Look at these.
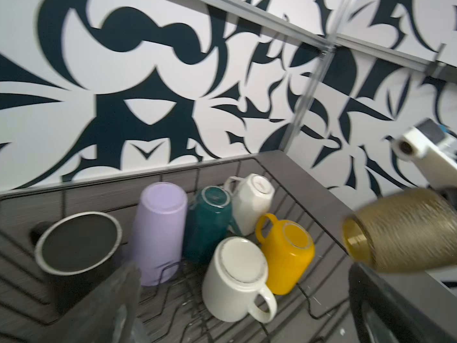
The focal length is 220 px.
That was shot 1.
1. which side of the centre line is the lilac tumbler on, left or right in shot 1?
Left.
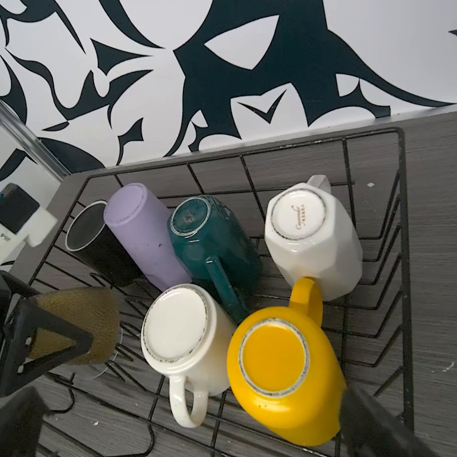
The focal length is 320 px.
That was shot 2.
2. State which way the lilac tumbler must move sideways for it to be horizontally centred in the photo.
Right.
